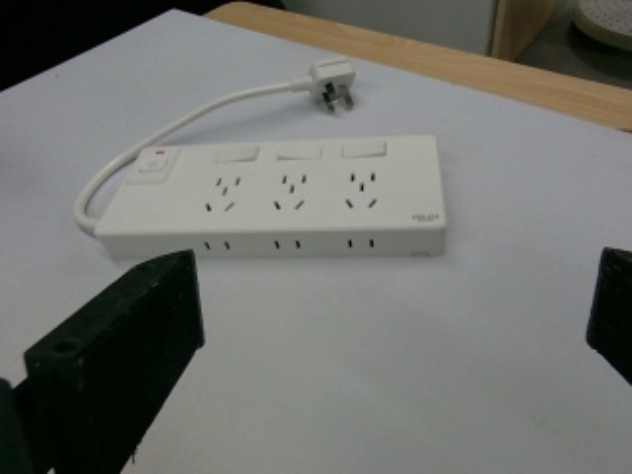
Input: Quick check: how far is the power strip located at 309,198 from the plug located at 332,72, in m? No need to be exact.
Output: Going straight from the power strip located at 309,198 to the plug located at 332,72 covers 0.14 m.
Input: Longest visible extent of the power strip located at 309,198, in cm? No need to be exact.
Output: From one end to the other, the power strip located at 309,198 is roughly 21 cm.
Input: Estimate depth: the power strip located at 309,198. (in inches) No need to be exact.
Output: Looking through the camera, the power strip located at 309,198 is about 10 in away.
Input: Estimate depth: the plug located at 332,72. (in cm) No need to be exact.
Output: The plug located at 332,72 appears at a camera distance of 35 cm.
